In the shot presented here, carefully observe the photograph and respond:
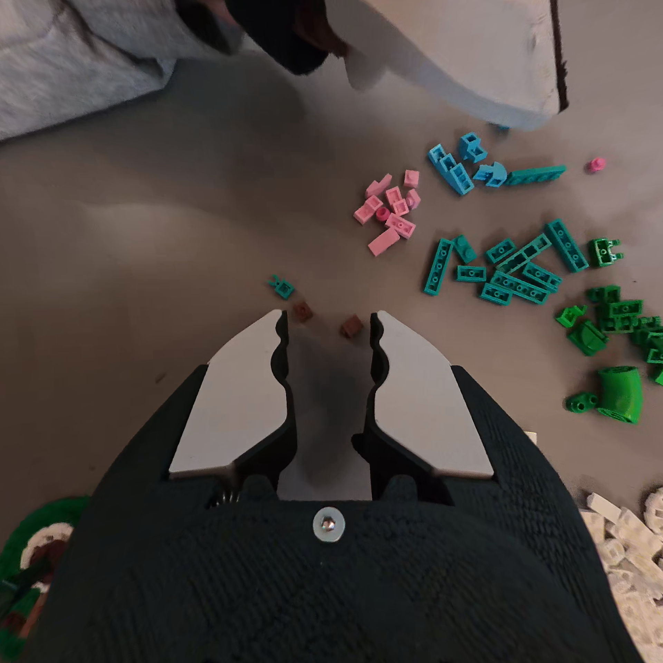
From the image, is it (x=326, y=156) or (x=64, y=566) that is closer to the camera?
(x=64, y=566)

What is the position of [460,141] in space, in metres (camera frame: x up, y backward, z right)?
(0.111, -0.162, 0.075)

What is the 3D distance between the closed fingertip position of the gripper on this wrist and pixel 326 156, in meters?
0.10

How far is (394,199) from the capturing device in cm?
16.2

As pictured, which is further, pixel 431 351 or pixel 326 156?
pixel 326 156

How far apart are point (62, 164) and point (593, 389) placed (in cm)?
33.1

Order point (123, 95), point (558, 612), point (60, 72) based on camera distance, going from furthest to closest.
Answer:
point (123, 95)
point (60, 72)
point (558, 612)

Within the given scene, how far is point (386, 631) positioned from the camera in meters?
0.04

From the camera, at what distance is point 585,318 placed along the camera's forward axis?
0.16 meters

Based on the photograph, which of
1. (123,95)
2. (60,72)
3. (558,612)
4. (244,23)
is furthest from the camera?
(123,95)

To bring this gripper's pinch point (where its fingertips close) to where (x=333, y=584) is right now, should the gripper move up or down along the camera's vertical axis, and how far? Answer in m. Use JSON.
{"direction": "down", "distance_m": 0.047}

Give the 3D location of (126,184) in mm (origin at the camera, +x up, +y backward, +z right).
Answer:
(86, -162, -119)

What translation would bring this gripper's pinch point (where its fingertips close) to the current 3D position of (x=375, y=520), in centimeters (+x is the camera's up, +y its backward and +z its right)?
(-4.2, 9.4, 0.9)

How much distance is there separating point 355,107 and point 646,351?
21.5cm

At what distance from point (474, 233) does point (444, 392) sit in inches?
4.77

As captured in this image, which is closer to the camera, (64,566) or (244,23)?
(64,566)

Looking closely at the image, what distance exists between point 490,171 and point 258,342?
0.16 meters

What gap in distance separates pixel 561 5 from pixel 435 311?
21.5 centimetres

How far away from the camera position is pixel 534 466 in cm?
6.4

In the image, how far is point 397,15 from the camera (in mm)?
55

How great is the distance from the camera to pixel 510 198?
0.17 m

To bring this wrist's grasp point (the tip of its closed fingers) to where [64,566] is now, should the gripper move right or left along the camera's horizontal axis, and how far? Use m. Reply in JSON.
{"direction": "left", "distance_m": 0.045}

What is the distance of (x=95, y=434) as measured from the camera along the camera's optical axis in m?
0.15

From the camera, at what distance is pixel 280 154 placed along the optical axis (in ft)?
0.54

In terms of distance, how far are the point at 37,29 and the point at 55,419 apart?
0.588 ft

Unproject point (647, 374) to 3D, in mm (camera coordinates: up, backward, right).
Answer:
(-24, -156, 178)

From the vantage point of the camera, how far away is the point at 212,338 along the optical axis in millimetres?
155
